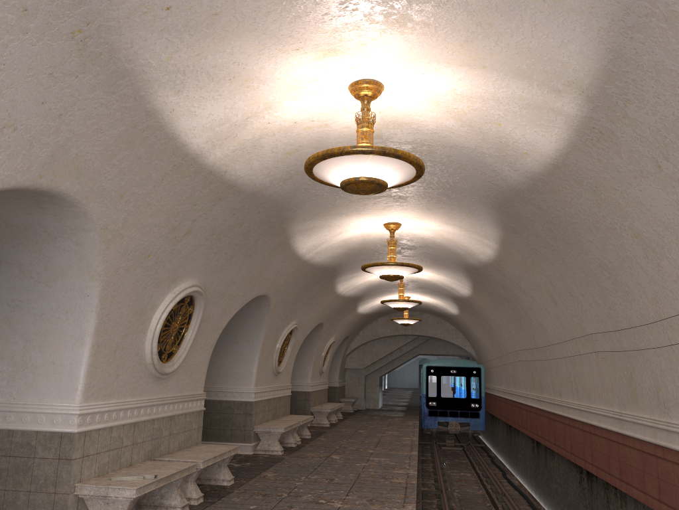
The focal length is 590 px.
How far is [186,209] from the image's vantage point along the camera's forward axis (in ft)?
19.8

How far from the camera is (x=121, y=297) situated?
5.91m

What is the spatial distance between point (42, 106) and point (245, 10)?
143cm

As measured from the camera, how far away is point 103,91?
3966 millimetres

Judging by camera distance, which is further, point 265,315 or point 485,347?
point 485,347

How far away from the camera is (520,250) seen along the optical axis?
8.36 metres

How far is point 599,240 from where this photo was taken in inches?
232

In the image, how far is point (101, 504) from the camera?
17.9 ft

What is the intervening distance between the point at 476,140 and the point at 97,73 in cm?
349

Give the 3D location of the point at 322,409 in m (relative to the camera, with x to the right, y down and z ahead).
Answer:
(-0.49, 4.47, 17.06)

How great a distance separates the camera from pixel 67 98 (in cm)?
381

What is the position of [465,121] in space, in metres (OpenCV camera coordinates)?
(1.16, -1.22, 5.41)

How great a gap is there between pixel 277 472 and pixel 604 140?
281 inches

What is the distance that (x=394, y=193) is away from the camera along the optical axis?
8069 millimetres

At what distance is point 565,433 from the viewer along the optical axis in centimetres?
979

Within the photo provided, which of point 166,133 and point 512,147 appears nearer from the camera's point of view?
point 166,133

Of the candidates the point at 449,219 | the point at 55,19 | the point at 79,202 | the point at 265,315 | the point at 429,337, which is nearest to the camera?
the point at 55,19

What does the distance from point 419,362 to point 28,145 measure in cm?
5956

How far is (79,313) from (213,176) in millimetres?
1824

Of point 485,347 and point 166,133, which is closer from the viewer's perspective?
point 166,133

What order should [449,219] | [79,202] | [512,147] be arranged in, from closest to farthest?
[79,202] < [512,147] < [449,219]

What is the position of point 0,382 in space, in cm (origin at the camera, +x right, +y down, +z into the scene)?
(-328, 124, 569)

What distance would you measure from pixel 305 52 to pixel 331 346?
15.5 metres
